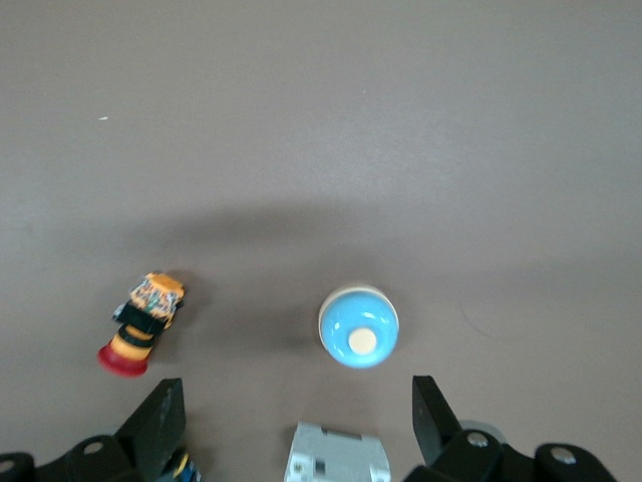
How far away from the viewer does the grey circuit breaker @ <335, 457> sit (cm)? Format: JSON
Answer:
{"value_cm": 29.8}
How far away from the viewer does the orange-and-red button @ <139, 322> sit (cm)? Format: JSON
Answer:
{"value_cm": 29.2}
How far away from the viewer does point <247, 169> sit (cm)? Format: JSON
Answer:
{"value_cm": 30.7}
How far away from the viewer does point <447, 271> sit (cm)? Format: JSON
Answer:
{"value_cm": 31.7}
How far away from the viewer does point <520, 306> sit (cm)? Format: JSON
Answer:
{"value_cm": 32.1}
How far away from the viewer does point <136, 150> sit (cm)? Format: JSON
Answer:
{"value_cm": 30.4}
